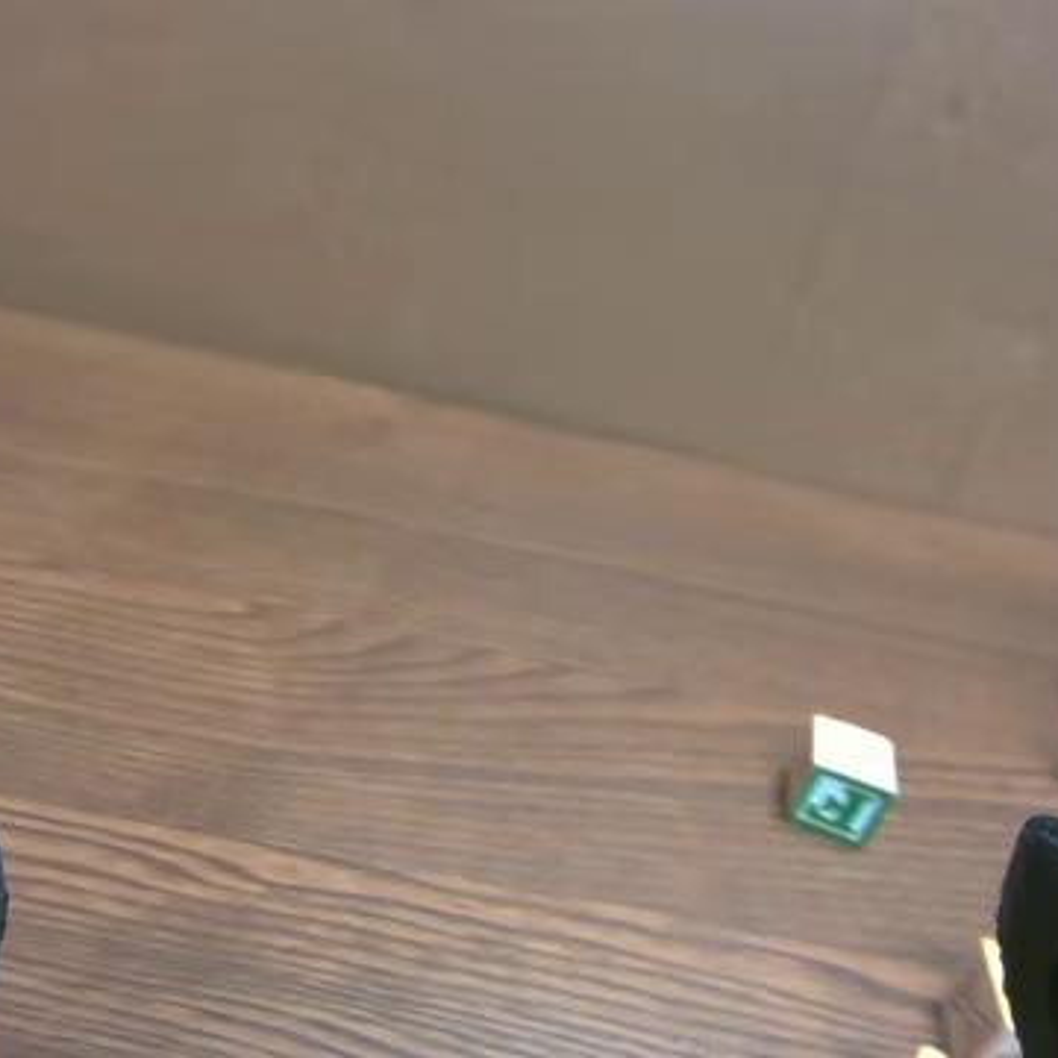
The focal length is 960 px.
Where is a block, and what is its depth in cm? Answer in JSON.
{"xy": [847, 792], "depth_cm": 33.8}
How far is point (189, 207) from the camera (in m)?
0.586
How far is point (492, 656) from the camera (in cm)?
39.9
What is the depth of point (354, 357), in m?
0.621
